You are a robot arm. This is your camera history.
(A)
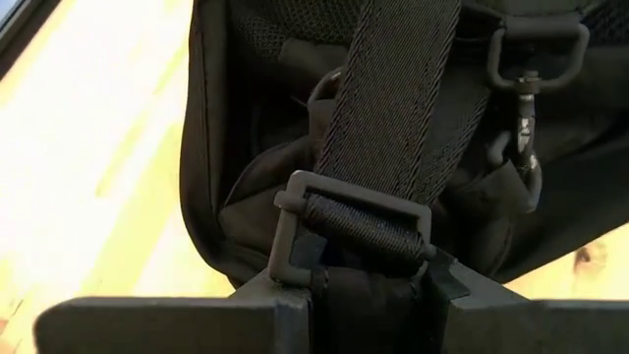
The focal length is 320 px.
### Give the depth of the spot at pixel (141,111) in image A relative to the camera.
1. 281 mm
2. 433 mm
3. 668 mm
1

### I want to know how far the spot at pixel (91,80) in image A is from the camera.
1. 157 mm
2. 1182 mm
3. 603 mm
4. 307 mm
4

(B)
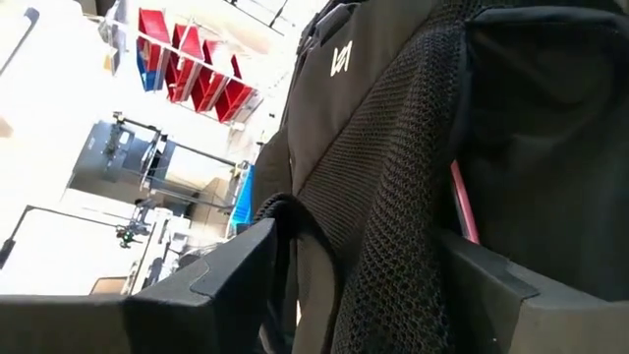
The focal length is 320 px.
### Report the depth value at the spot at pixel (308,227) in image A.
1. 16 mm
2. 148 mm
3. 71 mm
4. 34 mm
3

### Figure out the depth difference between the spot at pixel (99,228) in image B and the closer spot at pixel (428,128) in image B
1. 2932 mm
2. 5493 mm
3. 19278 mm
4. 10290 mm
1

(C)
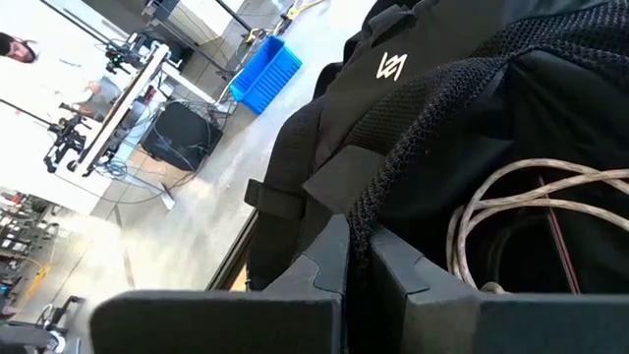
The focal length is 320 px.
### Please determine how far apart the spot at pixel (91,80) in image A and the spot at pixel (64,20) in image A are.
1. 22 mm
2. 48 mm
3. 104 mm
3

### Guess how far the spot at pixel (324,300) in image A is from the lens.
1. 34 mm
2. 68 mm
2

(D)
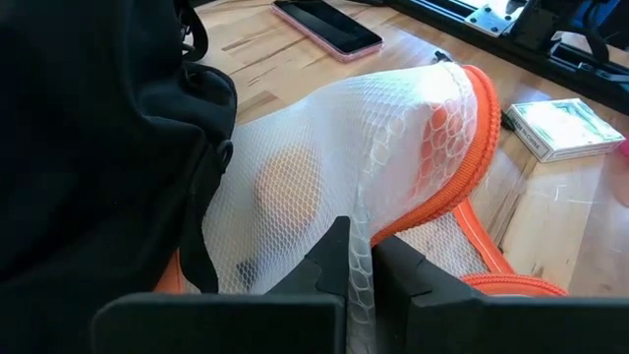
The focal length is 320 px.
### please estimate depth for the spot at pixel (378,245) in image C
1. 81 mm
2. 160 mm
1

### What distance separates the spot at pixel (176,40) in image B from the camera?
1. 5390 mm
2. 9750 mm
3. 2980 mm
3

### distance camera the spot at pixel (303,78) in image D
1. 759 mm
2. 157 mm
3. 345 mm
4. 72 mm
3

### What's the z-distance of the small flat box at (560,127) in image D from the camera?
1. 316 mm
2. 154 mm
1

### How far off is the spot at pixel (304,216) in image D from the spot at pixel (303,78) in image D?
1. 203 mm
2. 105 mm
1

